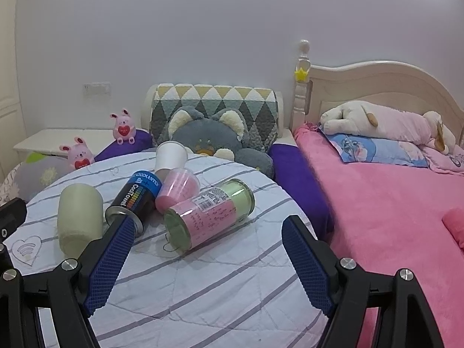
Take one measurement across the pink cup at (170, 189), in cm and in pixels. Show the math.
Actual span ≈ 7.5 cm
Edges: (156, 197), (195, 176)
Apparent span = sqrt((195 - 156)^2 + (197 - 176)^2) = 44 px
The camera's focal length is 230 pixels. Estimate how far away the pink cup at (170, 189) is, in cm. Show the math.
Depth = focal length * actual span / apparent span = 230 * 7.5 / 44 = 39.2 cm
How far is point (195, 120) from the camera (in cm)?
105.5
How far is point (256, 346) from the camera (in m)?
0.177
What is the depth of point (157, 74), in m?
1.280
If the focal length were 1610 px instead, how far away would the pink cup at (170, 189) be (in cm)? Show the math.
Depth = focal length * actual span / apparent span = 1610 * 7.5 / 44 = 274.4 cm
